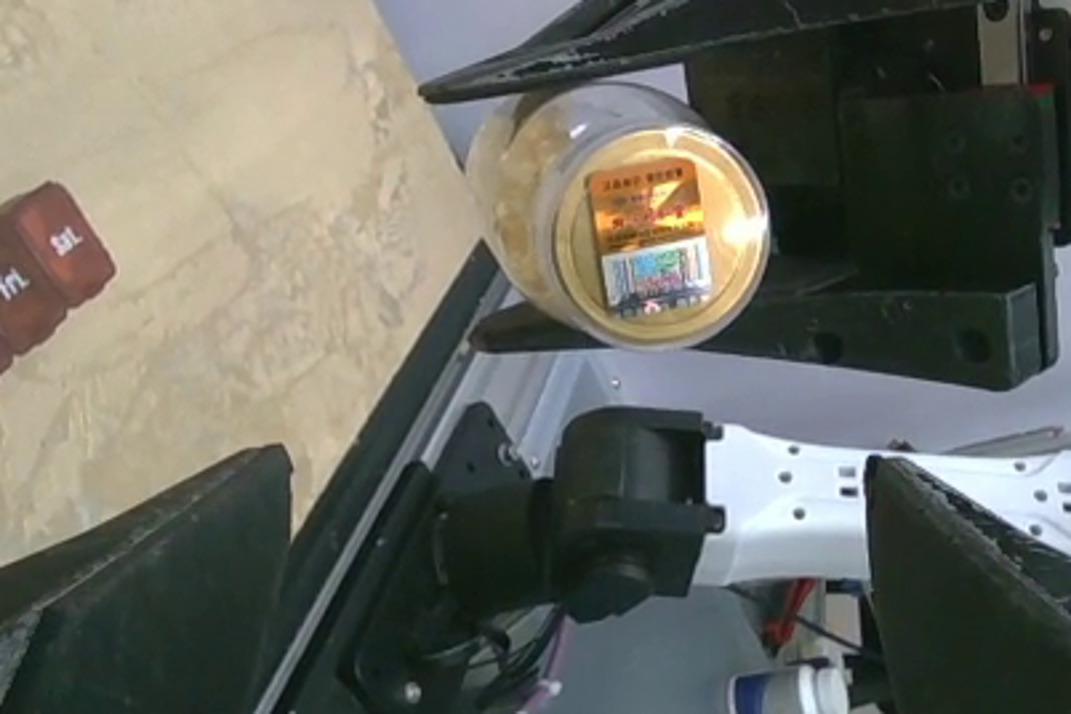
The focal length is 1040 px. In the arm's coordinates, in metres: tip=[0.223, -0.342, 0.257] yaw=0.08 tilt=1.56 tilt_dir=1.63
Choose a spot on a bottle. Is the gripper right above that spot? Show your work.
Bottle: pixel (627, 227)
Spot straight below the gripper: left of the picture
Gap right in the picture ≈ 0.001 m
Gap up in the picture ≈ 0.046 m
Picture right, in the arm's axes = (cos(yaw), sin(yaw)) = (cos(0.08), sin(0.08)) = (0.997, 0.080)
Picture up, in the arm's axes = (-sin(yaw), cos(yaw)) = (-0.080, 0.997)
Move = gap right * picture right + gap up * picture up = 0.001 * (0.997, 0.080) + 0.046 * (-0.080, 0.997) = (-0.003, 0.046) m
Target = tip + move = (0.223, -0.342) + (-0.003, 0.046) = (0.220, -0.296) m
Length of the move = sqrt((-0.003)^2 + 0.046^2) = 0.046 m
Lined up (within 0.02 m)? 0.046 >= 0.02, so no
